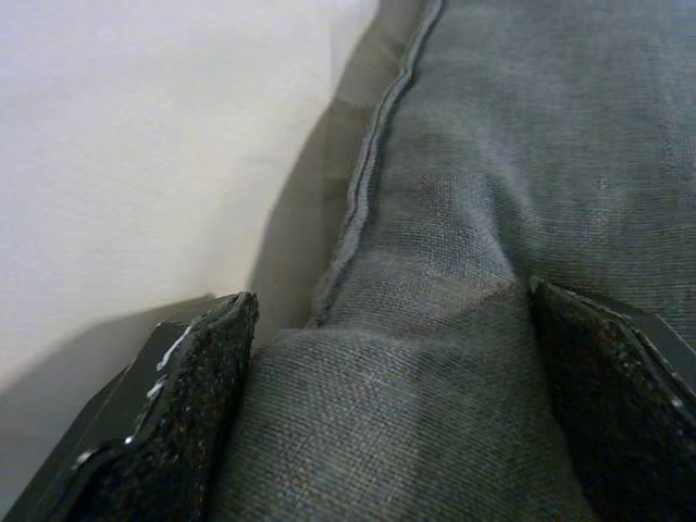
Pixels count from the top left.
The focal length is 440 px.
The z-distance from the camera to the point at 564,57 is 14 centimeters.
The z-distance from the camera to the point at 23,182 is 9 centimeters.
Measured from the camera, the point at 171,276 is 11 centimeters away.
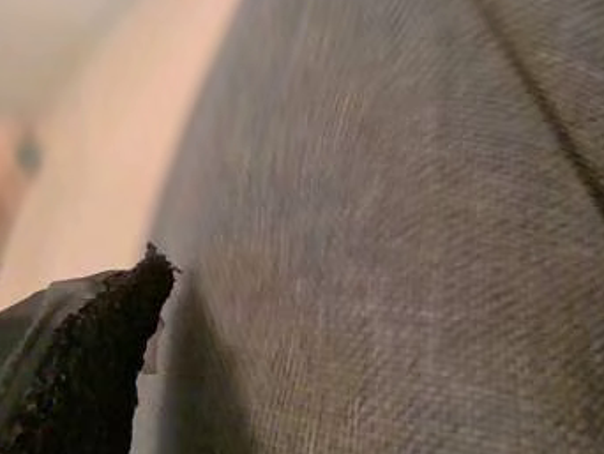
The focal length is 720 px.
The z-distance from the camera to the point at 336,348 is 9 centimeters.
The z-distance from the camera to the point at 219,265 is 12 centimeters.
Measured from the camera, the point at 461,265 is 9 centimeters away.
